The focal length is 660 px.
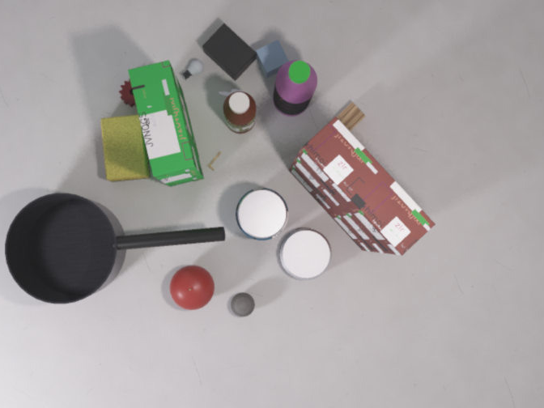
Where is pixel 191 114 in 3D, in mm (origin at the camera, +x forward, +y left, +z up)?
(1122, 136, 151)

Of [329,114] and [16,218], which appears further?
[329,114]

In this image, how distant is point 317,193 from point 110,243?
1.170 ft

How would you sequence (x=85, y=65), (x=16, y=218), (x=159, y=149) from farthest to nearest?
(x=85, y=65) → (x=16, y=218) → (x=159, y=149)

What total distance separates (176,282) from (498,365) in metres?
0.556

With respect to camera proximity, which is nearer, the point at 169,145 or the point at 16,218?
the point at 169,145

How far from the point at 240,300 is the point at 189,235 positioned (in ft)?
0.500

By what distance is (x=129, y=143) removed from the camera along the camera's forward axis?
3.536ft

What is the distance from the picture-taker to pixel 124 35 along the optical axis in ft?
3.688

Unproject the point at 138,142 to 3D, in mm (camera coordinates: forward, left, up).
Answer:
(1078, 218, 101)

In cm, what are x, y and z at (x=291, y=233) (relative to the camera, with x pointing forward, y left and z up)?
(108.6, -3.1, -4.8)

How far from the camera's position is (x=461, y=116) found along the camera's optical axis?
3.733 feet

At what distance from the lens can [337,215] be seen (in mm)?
1039

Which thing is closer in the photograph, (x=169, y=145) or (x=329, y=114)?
(x=169, y=145)

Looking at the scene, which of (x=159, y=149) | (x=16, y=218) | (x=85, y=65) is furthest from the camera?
(x=85, y=65)

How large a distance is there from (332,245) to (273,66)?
31.3 cm

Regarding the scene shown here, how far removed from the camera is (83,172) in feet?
3.643

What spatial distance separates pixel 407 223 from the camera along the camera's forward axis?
829 mm

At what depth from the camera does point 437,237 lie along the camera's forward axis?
1.126m

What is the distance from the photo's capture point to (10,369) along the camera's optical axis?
109.0 centimetres

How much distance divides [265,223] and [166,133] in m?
0.202

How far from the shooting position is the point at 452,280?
3.686ft

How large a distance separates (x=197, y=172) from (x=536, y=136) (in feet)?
1.922
